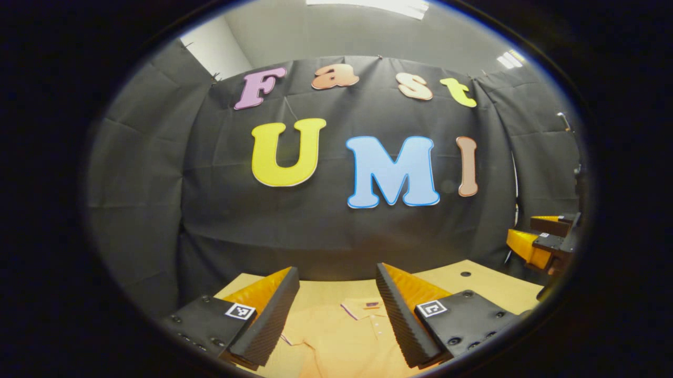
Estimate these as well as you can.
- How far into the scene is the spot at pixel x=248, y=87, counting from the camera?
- 28.9 in
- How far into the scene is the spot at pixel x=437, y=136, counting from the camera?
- 26.0 in
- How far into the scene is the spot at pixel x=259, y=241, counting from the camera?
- 25.7 in
